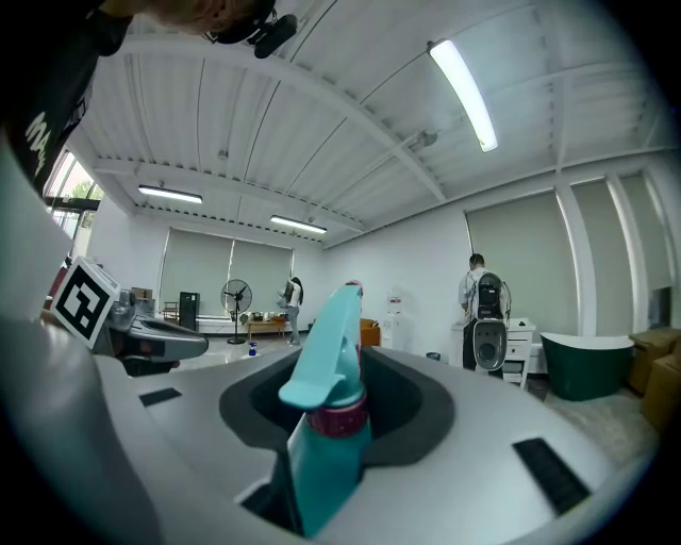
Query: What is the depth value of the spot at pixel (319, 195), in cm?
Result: 267.2 cm
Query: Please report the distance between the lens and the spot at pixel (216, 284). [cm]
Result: 337.1 cm
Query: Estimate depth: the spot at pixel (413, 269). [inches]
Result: 111.8 in
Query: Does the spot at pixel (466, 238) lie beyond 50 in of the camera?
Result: yep
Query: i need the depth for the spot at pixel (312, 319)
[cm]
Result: 471.6 cm
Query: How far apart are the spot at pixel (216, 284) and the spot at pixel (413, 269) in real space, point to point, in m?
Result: 4.455 m
